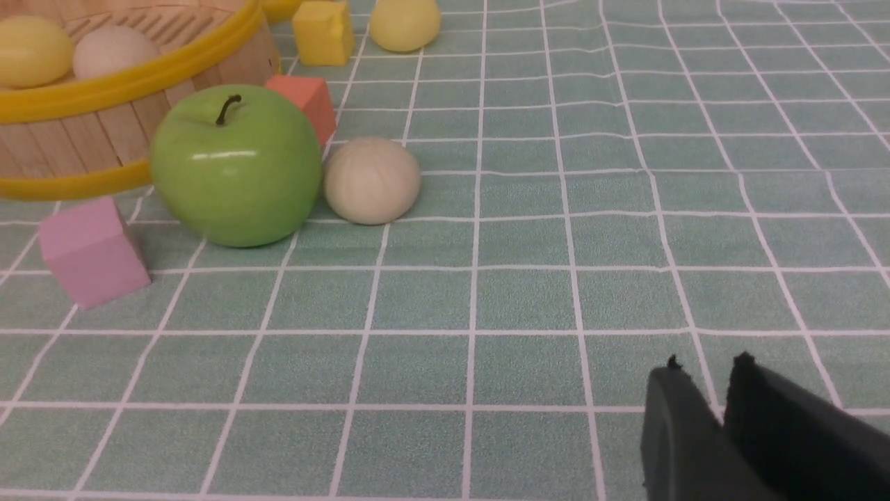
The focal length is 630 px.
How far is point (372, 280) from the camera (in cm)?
31.5
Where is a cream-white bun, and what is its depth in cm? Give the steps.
Pixel: (371, 181)
Endpoints: (323, 180), (421, 180)
Apparent span = 421 - 323 = 98 px
Actual span: about 5.3 cm
Depth = focal length * actual span / apparent span = 630 * 5.3 / 98 = 34.1 cm
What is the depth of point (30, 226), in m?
0.373
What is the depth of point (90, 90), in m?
0.342
